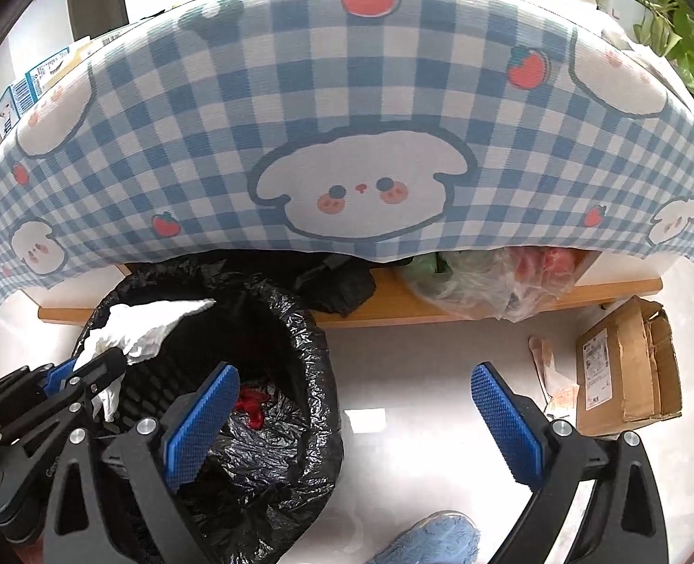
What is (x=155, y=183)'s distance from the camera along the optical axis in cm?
14.2

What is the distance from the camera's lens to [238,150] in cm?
13.1

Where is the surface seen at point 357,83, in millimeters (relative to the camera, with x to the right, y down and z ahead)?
(4, -86, 104)

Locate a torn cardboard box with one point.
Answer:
(628,361)

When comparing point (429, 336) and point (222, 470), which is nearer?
point (222, 470)

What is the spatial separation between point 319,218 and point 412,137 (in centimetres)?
7.4

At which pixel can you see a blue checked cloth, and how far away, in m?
(201, 136), 0.121 m

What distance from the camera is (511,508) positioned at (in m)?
0.297

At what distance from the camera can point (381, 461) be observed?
1.177 ft

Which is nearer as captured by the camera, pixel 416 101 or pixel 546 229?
pixel 416 101

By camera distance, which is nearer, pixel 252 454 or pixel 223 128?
pixel 223 128

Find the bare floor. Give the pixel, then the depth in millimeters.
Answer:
(421, 356), 443 millimeters

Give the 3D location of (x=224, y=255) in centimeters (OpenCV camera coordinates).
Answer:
(-10.5, -2.3, 23.1)

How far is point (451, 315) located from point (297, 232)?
0.190 m

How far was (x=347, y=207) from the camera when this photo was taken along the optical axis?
16.6cm

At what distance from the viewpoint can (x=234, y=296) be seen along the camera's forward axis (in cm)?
23.3

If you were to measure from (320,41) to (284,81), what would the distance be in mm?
24

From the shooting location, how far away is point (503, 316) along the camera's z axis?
0.285 m

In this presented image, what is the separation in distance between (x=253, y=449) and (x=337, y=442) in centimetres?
29.0

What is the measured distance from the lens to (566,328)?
445 millimetres
